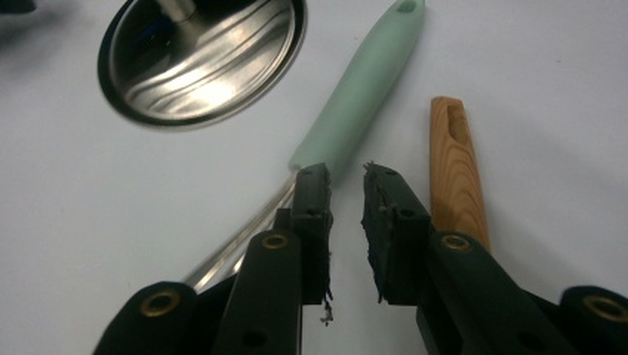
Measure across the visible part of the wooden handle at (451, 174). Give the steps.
Actual size ≈ 2.0 cm
Edge pixels: (429, 178), (478, 171)
Size in the image = √((478 − 429)² + (178 − 171)²) = 49 px
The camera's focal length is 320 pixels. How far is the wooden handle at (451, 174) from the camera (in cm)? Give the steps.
Depth = focal length × actual size ÷ size in the image = 320 × 2.0 ÷ 49 = 13.1 cm
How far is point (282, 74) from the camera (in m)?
0.190
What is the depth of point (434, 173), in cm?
13.7
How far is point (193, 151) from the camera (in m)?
0.184
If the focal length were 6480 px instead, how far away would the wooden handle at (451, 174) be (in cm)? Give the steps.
Depth = focal length × actual size ÷ size in the image = 6480 × 2.0 ÷ 49 = 264.5 cm
